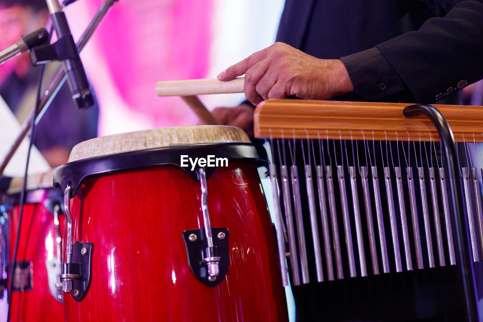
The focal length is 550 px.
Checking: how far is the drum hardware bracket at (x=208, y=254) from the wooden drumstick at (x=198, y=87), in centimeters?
30.6 centimeters
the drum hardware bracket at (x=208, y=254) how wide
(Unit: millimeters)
53 millimeters
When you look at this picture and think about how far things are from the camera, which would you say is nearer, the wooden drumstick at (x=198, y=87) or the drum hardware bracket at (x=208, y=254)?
The drum hardware bracket
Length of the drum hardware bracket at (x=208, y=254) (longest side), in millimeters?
78 millimeters
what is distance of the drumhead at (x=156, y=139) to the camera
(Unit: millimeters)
742 millimeters
